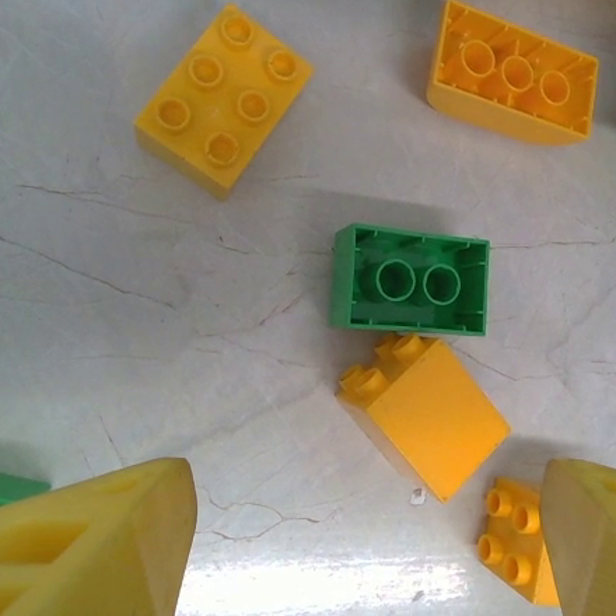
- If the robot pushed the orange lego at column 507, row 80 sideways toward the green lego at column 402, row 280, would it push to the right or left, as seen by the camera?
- left
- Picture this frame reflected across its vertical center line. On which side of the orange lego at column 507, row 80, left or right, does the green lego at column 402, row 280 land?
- right
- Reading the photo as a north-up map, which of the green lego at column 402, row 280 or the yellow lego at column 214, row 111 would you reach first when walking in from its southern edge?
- the green lego
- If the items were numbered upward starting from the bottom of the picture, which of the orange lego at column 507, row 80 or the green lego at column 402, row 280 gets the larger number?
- the orange lego
